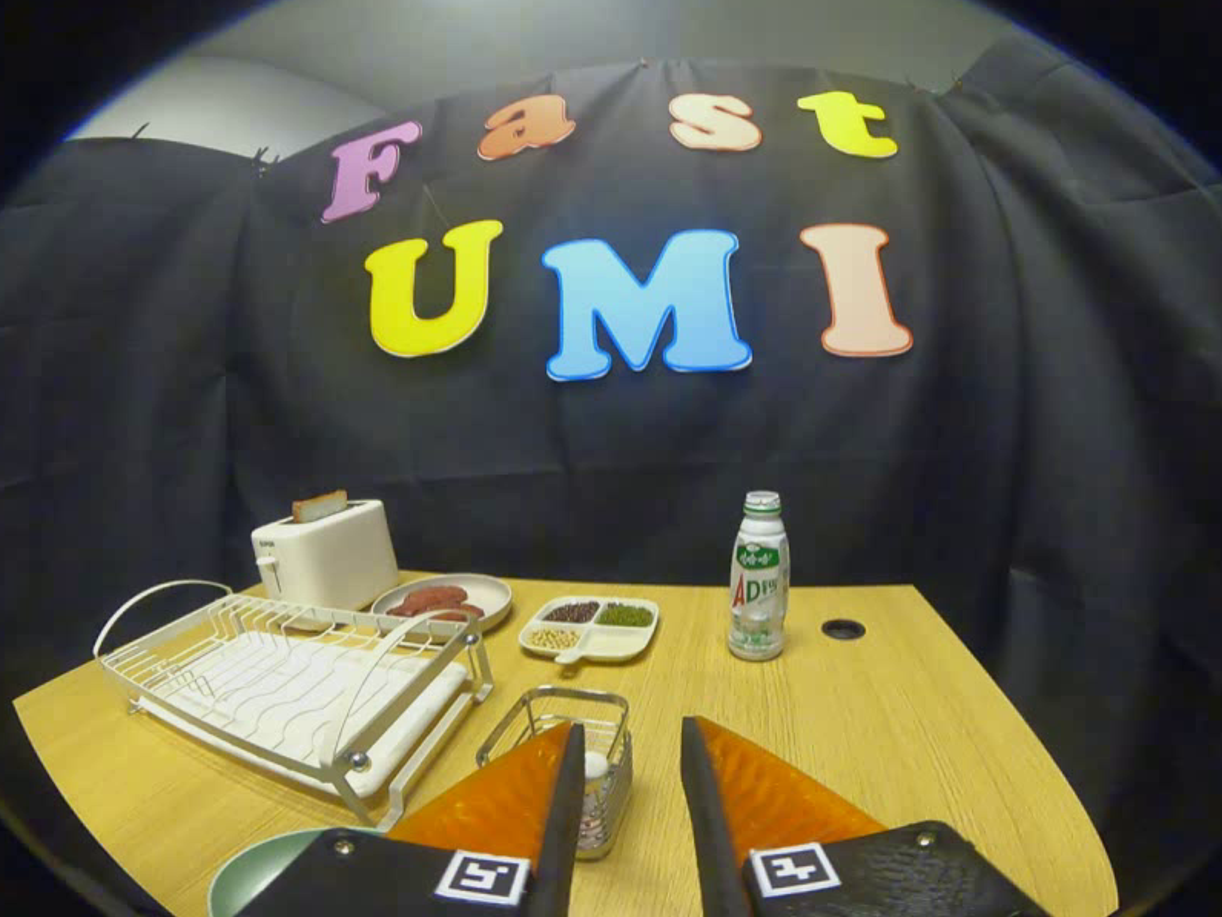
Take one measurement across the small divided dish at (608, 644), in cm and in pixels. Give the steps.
Actual size ≈ 16.1 cm
Opposite edges: (522, 628), (656, 628)
Size in pixels = 656 - 522 = 134 px
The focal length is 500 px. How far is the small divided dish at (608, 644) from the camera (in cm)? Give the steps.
Depth = focal length · actual size / size in pixels = 500 · 16.1 / 134 = 60.1 cm
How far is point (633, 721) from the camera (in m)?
0.413
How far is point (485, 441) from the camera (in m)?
0.847
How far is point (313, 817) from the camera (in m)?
0.256
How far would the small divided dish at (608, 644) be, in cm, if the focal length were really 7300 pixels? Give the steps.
Depth = focal length · actual size / size in pixels = 7300 · 16.1 / 134 = 877.1 cm
